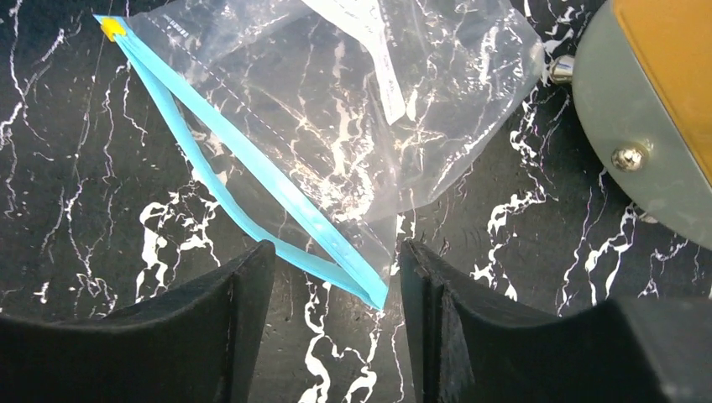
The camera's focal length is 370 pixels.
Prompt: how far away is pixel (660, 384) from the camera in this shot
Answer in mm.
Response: 35 mm, roughly.

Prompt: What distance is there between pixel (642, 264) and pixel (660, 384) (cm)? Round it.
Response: My estimate is 41 cm.

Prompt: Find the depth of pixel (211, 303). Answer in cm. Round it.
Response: 9 cm or so.

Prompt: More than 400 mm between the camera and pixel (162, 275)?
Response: no

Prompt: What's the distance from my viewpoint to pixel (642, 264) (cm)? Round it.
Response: Roughly 35 cm from the viewpoint.

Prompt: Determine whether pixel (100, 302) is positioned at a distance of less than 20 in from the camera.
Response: yes

